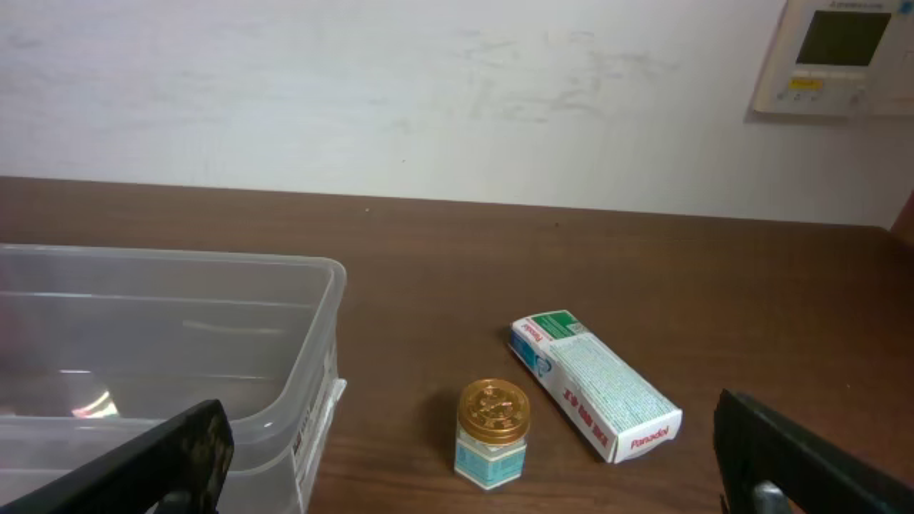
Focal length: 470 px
### in camera coordinates (x right, y down, z forward), what is the position of the gold-lidded Tiger Balm jar? use cm.
(2.2, 8.3, 25.1)

